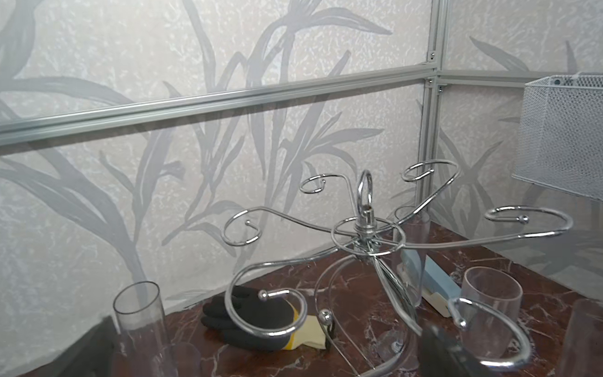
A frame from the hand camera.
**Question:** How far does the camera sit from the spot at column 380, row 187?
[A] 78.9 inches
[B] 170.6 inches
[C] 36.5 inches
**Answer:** C

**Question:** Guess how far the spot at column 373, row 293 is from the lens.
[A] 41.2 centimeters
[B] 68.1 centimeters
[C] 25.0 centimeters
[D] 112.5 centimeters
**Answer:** B

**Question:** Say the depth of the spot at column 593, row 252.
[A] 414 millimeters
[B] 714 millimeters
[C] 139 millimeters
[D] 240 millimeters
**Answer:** B

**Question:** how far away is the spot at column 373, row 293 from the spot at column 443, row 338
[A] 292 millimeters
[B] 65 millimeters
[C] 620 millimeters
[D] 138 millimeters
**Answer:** C

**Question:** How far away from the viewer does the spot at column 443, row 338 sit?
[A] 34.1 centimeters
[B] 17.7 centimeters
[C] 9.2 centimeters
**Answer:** C

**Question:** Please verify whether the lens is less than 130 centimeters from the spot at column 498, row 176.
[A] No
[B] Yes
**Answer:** B

